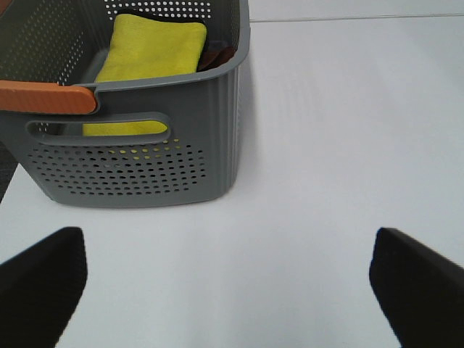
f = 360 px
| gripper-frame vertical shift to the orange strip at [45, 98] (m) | up 0.02 |
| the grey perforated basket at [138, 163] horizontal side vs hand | left |
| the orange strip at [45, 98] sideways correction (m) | left 0.13 |
